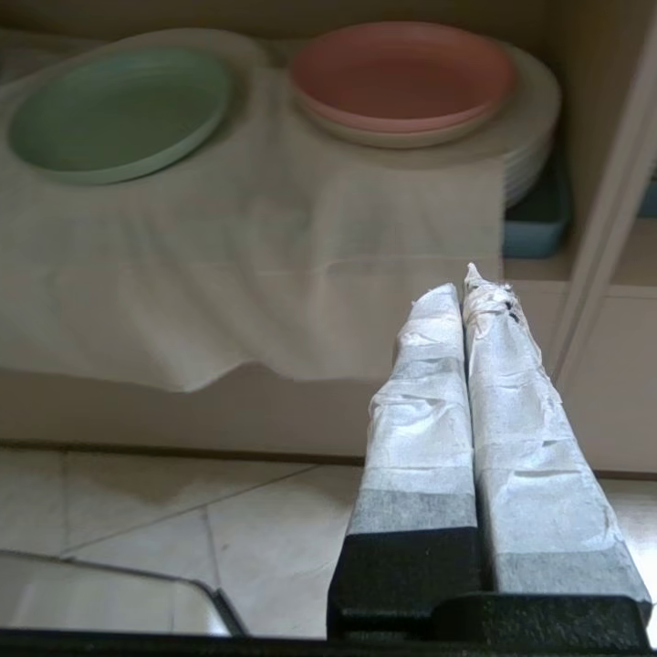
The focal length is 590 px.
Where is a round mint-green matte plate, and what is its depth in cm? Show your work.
Pixel: (129, 112)
Endpoints: (14, 152), (231, 80)
Span in pixels = sqrt((231 - 14)^2 + (152 - 80)^2) = 229 px
True span: about 19.3 cm
Distance from the camera = focal length * true span / span in pixels = 590 * 19.3 / 229 = 49.7 cm
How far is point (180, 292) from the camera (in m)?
0.50
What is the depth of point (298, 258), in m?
0.48
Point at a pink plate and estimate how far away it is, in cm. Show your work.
Pixel: (388, 76)
Endpoints: (290, 77), (515, 77)
Span in pixels = 515 - 290 = 225 px
True span: about 19.0 cm
Distance from the camera = focal length * true span / span in pixels = 590 * 19.0 / 225 = 49.8 cm
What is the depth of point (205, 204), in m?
0.48
